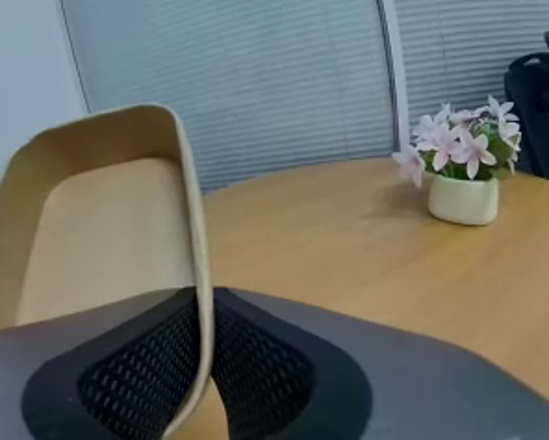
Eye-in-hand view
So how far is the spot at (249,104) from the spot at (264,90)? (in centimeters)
About 6.3 centimeters.
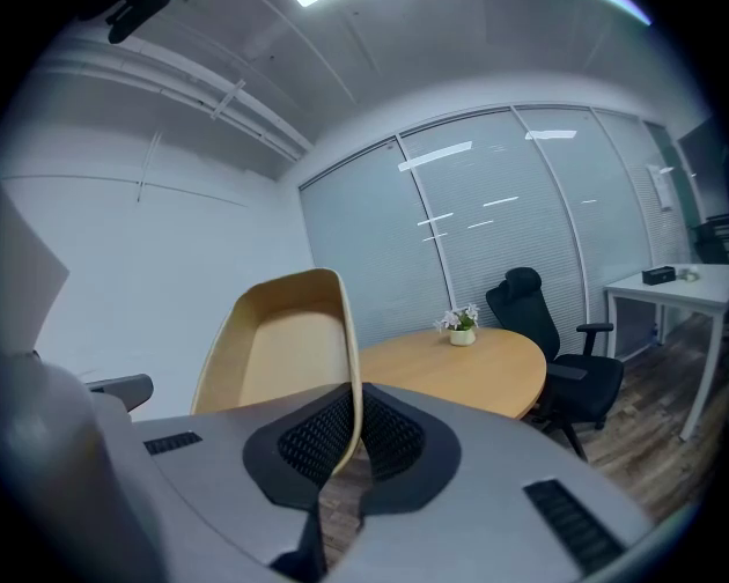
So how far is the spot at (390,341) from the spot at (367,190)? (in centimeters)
About 115.4 centimeters.
